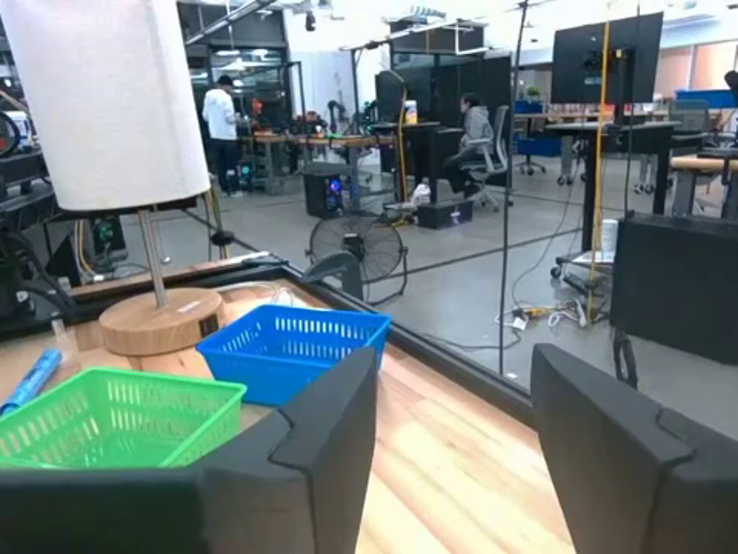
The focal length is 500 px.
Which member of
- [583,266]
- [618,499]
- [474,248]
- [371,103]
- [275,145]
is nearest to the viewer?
[618,499]

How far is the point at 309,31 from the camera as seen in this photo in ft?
15.790

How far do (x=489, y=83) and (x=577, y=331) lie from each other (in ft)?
10.425

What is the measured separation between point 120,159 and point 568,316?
250.2cm

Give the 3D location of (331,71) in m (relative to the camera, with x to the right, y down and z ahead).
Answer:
(-0.362, -2.036, 4.982)

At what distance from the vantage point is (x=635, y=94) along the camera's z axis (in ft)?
7.845

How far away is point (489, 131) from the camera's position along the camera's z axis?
489.0cm

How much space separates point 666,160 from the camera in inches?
101.43

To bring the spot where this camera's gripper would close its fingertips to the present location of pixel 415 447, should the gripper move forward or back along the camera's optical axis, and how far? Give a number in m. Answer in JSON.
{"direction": "forward", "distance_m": 0.281}

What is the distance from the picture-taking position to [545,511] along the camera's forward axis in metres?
0.313

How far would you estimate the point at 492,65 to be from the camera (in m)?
4.681

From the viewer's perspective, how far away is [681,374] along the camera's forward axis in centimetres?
193.9

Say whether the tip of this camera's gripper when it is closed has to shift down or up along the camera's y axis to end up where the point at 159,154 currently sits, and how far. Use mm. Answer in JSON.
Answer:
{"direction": "up", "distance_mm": 143}

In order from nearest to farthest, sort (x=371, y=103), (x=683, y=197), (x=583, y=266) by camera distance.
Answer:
1. (x=683, y=197)
2. (x=583, y=266)
3. (x=371, y=103)

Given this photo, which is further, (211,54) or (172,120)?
(211,54)

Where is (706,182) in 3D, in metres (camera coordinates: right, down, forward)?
(1.833, -0.514, 2.537)

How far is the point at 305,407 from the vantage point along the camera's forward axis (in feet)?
0.241

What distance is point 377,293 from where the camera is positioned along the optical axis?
319.0 centimetres

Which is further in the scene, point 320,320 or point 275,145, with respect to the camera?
point 275,145

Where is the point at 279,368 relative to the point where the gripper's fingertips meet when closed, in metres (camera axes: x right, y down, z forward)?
(-0.095, 0.058, 0.320)

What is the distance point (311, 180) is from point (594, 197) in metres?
2.926

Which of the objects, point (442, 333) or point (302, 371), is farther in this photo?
point (442, 333)

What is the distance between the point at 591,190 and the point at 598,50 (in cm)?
86.9

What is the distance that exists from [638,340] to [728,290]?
46.0cm

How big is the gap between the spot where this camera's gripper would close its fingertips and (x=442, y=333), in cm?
247.8

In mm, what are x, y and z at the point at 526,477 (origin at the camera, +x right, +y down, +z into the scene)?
(112, 143, 343)

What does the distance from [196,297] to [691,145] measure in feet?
9.264
